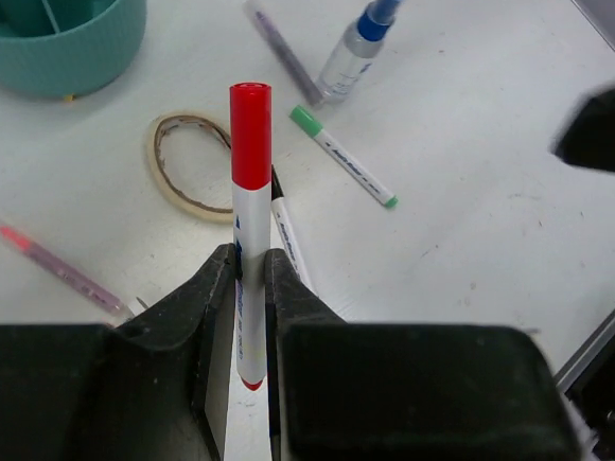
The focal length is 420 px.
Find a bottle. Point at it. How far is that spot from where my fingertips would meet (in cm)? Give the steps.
Where the fingertips would meet: at (252, 257), depth ≈ 14.9 cm
Bottle: at (362, 41), depth ≈ 30.1 cm
Forward = object depth − fingertip depth = 30.1 − 14.9 = 15.2 cm
Right of the fingertips ≈ 7.4 cm
Down from the fingertips ≈ -13.9 cm
Distance = √(forward² + right² + down²) = √(15.2² + 7.4² + (-13.9)²) = 21.9 cm
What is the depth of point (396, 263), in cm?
36.3
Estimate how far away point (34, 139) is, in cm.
32.8
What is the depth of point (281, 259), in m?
0.129
